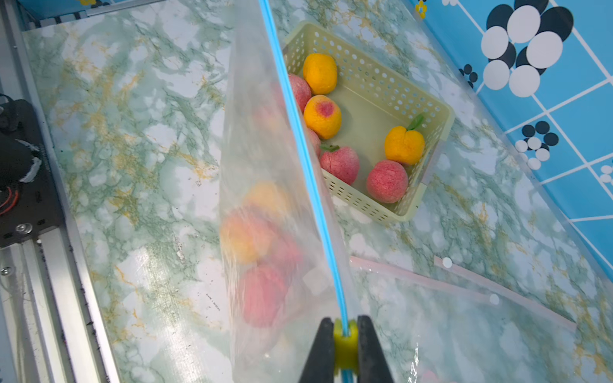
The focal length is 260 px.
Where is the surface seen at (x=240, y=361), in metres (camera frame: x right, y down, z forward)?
(-0.081, 0.201, 0.347)

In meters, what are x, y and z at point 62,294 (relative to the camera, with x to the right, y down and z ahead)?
(-0.300, 0.118, 0.365)

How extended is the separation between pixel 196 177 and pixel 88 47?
0.28 m

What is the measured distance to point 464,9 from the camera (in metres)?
0.49

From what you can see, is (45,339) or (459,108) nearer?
(45,339)

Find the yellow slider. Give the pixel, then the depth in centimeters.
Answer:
(346,345), 7.8 centimeters

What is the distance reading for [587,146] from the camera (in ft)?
1.27

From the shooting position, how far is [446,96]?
0.52 m

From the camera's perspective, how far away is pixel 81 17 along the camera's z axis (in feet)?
1.62

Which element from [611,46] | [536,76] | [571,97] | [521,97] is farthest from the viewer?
[521,97]

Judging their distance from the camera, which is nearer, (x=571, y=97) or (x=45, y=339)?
(x=45, y=339)

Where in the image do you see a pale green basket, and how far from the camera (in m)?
(432, 125), 0.427 m

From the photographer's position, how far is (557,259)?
1.425 feet

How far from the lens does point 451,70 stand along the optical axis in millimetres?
545

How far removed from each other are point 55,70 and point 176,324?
1.359 ft

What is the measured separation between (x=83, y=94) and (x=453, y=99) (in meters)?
0.67

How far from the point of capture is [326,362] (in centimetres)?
7.2

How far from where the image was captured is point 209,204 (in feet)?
1.35

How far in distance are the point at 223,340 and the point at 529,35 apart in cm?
66.2
